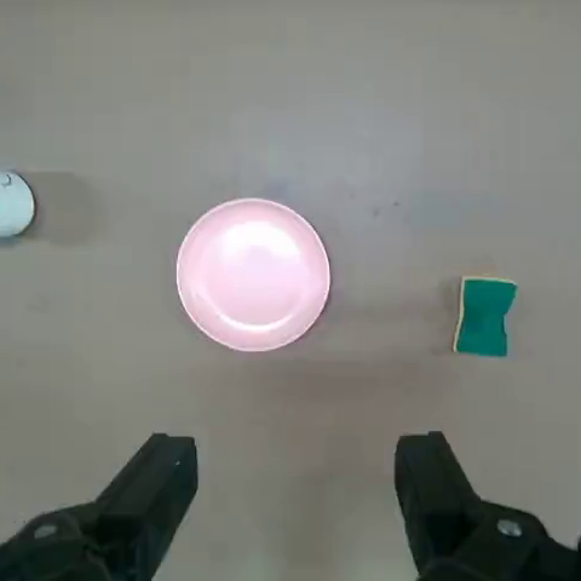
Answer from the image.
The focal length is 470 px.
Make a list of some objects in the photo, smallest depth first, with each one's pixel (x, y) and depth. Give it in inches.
green sponge: [485, 303]; 24.2 in
pink plate: [253, 274]; 24.8 in

